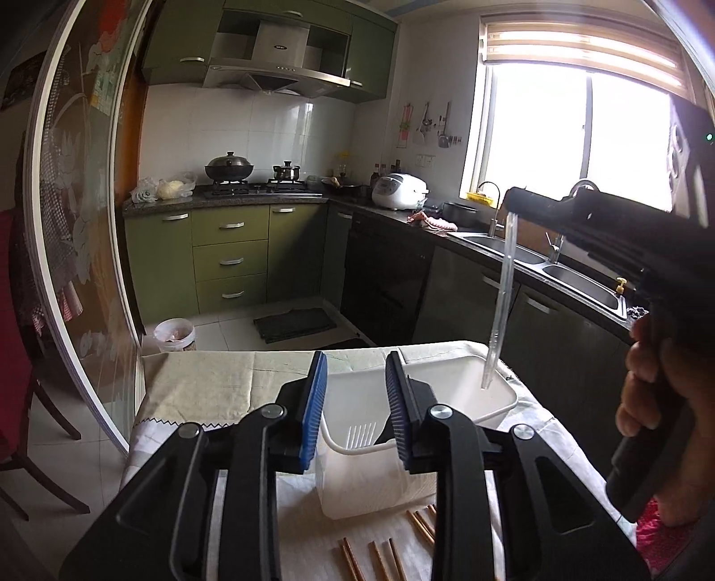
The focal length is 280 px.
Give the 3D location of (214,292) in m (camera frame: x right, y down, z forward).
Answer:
(-0.876, 0.000, 1.561)

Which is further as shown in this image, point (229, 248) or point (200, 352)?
point (229, 248)

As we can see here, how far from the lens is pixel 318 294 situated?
80.16 inches

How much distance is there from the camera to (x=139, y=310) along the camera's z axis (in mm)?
1294

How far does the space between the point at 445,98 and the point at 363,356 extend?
1818 millimetres

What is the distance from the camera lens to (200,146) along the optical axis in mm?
1530

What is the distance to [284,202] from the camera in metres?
1.564

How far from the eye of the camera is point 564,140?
100.1 cm

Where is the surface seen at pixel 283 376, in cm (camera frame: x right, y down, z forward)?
(-10.5, 12.3, 38.3)

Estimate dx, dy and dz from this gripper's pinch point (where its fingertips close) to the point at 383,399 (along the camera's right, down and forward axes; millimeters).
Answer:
(22, 47, 68)

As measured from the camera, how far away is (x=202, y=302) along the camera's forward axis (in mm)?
1537

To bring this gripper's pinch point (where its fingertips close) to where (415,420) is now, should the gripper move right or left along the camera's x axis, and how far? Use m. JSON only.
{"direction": "right", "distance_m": 0.019}

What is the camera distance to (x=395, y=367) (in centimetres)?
10.8

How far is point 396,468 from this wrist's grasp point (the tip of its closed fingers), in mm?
88

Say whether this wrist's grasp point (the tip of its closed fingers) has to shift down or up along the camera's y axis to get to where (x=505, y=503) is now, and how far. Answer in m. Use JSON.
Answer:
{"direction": "down", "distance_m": 0.024}

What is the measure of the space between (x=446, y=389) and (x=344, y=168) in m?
2.260

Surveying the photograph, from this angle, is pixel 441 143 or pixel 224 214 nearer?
pixel 224 214

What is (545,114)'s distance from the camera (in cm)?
103.9

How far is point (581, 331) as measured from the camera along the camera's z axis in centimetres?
63.5

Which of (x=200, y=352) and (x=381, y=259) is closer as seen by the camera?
(x=200, y=352)

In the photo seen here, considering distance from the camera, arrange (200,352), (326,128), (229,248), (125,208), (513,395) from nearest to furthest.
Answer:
1. (513,395)
2. (200,352)
3. (125,208)
4. (229,248)
5. (326,128)

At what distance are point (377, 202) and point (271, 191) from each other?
2.283 feet

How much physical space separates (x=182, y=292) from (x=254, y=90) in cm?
154.0

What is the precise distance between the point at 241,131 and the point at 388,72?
4.017ft

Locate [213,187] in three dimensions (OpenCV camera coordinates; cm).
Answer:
(-92.3, -68.9, 153.4)

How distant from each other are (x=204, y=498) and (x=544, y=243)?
1471mm

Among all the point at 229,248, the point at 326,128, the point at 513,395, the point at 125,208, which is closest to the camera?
the point at 513,395
